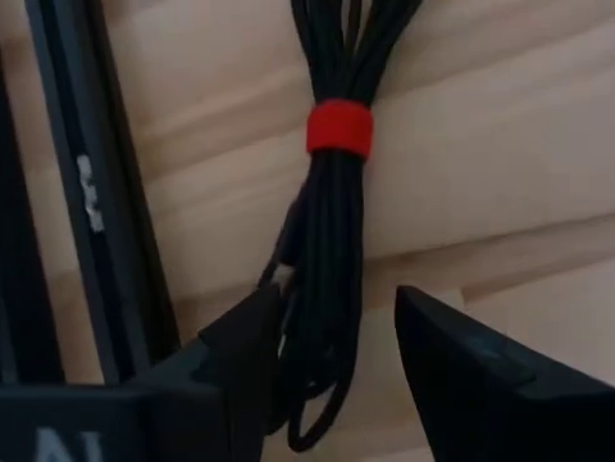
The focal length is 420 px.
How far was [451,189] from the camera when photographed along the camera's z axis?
133mm

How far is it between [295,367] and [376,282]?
38 mm

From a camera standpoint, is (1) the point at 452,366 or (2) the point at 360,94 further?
(2) the point at 360,94

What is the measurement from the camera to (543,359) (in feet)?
0.220

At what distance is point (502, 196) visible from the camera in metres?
0.129

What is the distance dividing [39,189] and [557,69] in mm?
188

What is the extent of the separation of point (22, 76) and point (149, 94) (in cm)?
5.3

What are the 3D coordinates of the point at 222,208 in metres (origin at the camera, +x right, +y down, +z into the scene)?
(-0.031, -0.008, 0.152)

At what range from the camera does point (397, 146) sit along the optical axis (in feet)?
0.452

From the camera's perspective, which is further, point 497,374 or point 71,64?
point 71,64

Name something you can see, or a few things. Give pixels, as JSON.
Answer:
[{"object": "red tie", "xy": [338, 128]}]

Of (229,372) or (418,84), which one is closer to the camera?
(229,372)

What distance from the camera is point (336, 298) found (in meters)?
0.122

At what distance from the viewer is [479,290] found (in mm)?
130

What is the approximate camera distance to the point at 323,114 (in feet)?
0.414

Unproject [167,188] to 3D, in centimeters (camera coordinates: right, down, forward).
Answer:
(-5.3, -1.6, 15.7)

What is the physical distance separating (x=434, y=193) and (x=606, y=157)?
0.050m

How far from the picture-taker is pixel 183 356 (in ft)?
0.220
